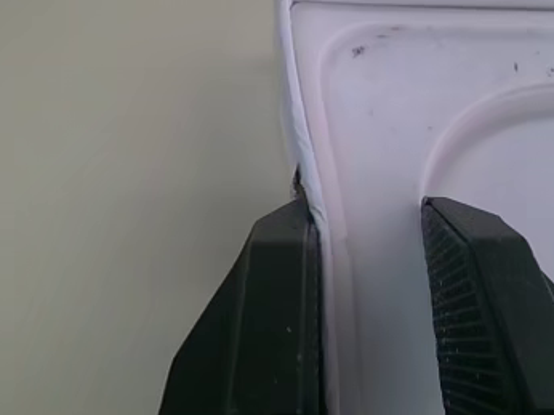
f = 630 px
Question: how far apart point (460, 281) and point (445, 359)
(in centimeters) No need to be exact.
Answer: 1

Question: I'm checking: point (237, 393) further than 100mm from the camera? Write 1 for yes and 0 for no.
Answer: 0

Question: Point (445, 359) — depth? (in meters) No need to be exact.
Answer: 0.08

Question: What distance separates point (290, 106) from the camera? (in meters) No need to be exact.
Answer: 0.10

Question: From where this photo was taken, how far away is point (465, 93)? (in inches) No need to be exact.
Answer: 4

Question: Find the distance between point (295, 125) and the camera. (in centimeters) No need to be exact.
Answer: 10

